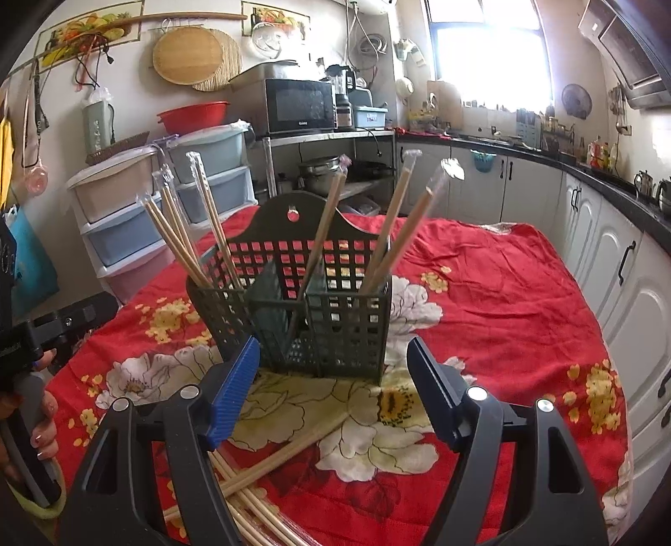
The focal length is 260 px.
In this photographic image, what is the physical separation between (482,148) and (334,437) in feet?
5.964

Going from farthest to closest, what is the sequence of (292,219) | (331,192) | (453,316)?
(453,316) > (292,219) > (331,192)

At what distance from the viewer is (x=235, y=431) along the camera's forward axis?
19.0cm

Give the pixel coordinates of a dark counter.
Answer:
[635,203]

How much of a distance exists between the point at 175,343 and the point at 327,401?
0.720ft

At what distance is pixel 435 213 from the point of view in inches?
72.50

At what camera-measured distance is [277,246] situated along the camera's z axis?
0.831ft

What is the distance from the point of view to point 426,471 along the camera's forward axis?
0.489 feet

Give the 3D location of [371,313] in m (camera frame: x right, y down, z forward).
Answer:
(0.029, 0.028, 0.189)

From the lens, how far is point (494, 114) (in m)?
1.540

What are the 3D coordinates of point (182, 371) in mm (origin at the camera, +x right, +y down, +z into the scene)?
(-173, 109, 245)

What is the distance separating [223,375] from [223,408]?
1.5 cm

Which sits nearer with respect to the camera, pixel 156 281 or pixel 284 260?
pixel 284 260

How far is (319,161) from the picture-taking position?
4.311 feet

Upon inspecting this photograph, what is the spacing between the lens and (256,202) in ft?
3.372

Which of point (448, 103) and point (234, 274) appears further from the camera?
point (448, 103)

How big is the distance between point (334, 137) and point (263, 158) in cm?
38.5

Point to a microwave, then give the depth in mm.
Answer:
(300, 105), 977 mm

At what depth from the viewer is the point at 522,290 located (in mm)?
307
